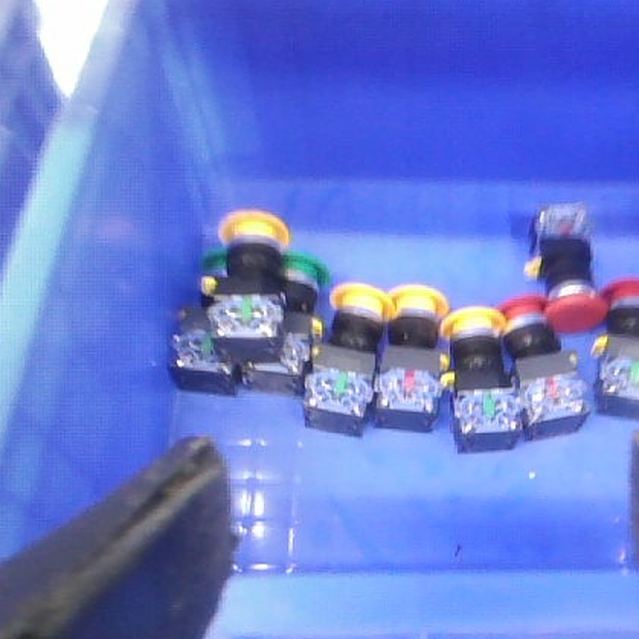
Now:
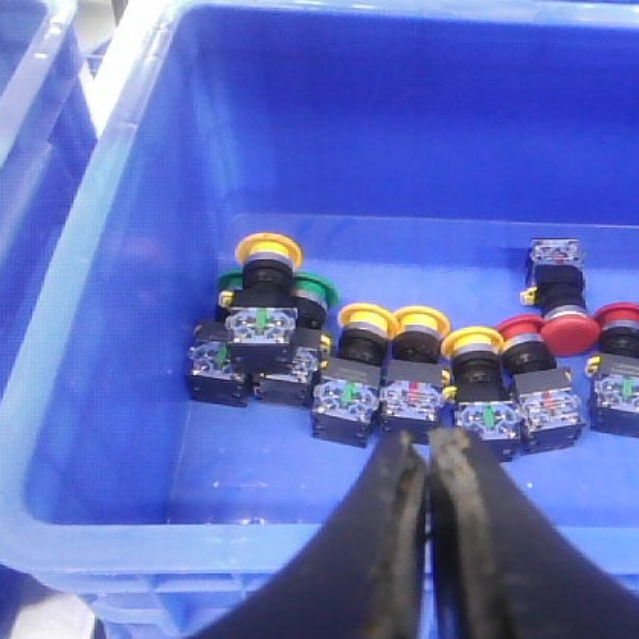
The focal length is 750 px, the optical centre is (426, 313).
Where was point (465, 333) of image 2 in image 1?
[465, 314]
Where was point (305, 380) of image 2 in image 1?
[296, 370]
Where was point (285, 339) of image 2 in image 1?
[273, 330]
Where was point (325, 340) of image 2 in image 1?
[317, 326]
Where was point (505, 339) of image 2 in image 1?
[507, 320]
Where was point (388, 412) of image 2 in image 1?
[383, 403]
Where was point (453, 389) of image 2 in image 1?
[452, 376]
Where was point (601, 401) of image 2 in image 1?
[607, 387]
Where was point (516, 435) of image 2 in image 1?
[517, 426]
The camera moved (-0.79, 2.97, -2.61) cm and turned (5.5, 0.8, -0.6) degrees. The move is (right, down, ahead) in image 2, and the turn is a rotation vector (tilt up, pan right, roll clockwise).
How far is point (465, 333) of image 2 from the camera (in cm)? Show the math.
In image 1: (465, 314)
Lens distortion: small
Corrected for the turn = (465, 314) rotated by (-5.5, -0.8, 0.6) degrees = (454, 387)
Parallax in y = 387 - 333 = 54 px
Pixels from centre = 387 - 313 = 74 px
Depth = (focal length × move down - pixels from centre × move ahead) / parallax = (750 × 2.97 - 74 × (-2.61)) / 54 = (2227.5 - (-193.14)) / 54 = 2420.64 / 54 = 44.8 cm
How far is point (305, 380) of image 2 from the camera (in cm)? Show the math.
In image 1: (296, 370)
Lens distortion: small
Corrected for the turn = (296, 370) rotated by (-5.5, -0.8, 0.6) degrees = (283, 442)
Parallax in y = 442 - 380 = 62 px
Pixels from centre = 442 - 313 = 129 px
Depth = (focal length × move down - pixels from centre × move ahead) / parallax = (750 × 2.97 - 129 × (-2.61)) / 62 = (2227.5 - (-336.69)) / 62 = 2564.19 / 62 = 41.4 cm
